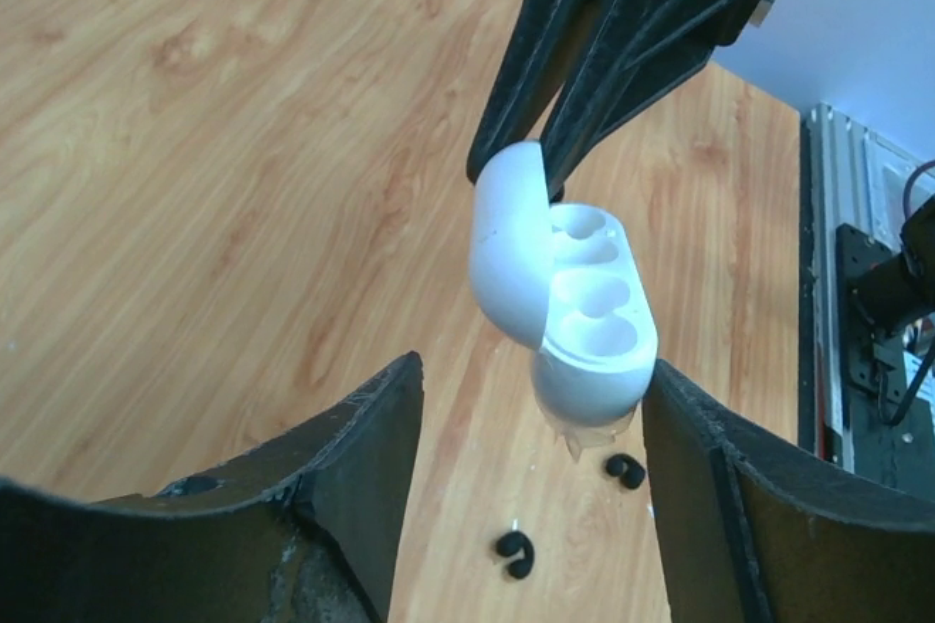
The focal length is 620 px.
measured fingertip distance to the white oval charging case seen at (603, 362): 0.041 m
